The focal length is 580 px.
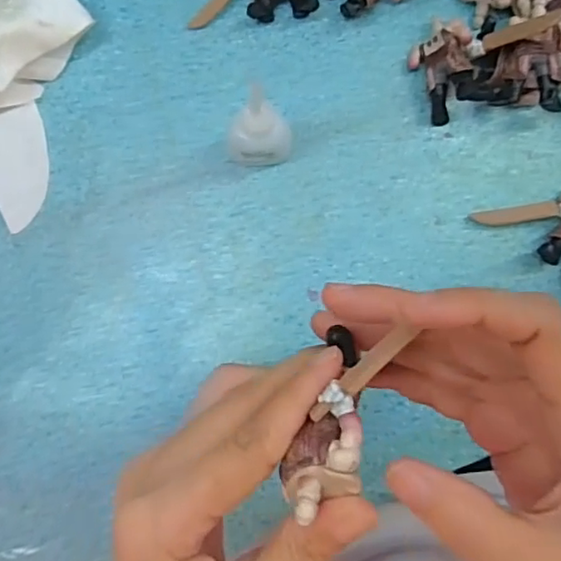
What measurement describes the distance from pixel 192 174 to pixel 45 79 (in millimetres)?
100

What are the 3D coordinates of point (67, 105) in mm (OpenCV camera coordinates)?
(-121, -100, 317)

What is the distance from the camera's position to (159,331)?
1.041 ft

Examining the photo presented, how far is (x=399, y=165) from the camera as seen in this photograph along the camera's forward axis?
1.056ft

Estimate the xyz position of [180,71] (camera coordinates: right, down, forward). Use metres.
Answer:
(-0.057, -0.122, 0.318)

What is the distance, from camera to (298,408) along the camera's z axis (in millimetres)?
193

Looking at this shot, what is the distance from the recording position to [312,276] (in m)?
0.32

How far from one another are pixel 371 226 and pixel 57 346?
0.590 ft

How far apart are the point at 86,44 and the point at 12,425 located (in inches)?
8.22

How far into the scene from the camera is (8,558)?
1.031ft

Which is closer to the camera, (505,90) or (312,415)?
(312,415)

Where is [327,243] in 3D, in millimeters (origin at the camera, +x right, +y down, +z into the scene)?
(26, -23, 321)

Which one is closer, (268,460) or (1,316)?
(268,460)

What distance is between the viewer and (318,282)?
321mm

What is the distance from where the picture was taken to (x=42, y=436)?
31.3 cm

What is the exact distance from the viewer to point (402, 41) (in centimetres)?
32.1

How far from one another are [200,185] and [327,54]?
4.18 inches

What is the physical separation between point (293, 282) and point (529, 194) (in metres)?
0.14

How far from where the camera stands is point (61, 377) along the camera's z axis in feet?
1.03

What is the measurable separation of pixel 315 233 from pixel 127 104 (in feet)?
0.42

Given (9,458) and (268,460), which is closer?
(268,460)
